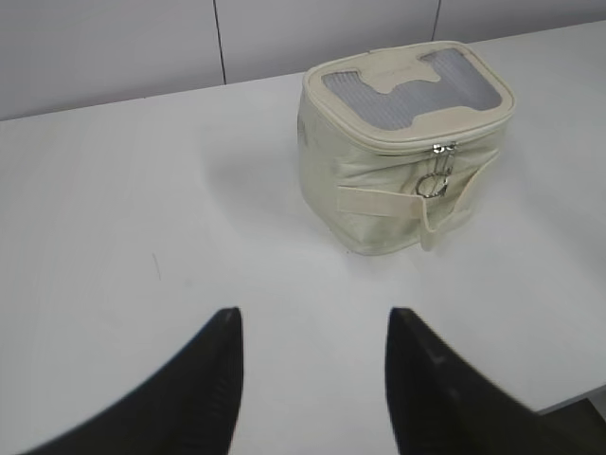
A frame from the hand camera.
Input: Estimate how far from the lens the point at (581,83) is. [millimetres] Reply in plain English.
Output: In this image, the depth of the point at (581,83) is roughly 590 mm.
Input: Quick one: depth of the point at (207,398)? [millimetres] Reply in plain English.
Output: In camera coordinates, the point at (207,398) has a depth of 85 mm.
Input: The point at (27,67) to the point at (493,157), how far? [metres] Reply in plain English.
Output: The direct distance between the point at (27,67) and the point at (493,157) works out to 0.49 m.
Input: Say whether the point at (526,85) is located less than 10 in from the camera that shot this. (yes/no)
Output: no
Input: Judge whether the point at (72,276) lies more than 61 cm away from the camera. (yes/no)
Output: no
